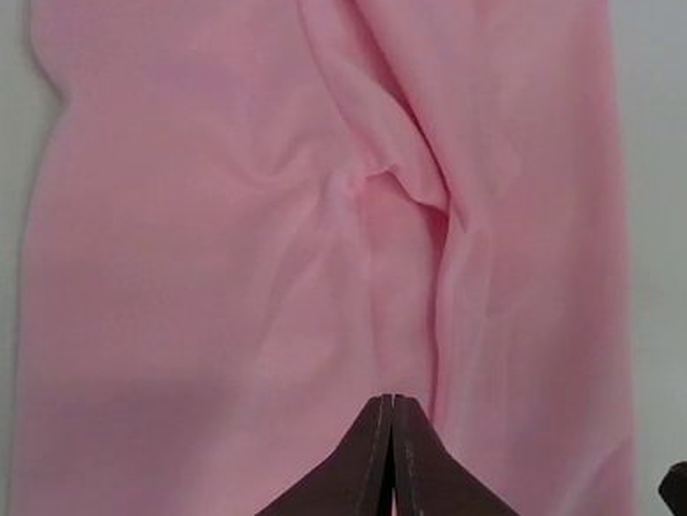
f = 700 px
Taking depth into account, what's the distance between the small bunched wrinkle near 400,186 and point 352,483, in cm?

17 cm

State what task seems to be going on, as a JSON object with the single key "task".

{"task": "smoothing or folding a piece of cloth"}

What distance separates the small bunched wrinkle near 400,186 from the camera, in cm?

25 cm

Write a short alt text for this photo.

Wrinkled pink cloth below a dark gripper

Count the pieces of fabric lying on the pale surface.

One

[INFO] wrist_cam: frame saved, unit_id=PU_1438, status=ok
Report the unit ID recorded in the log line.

The unit ID in the log line is PU_1438.

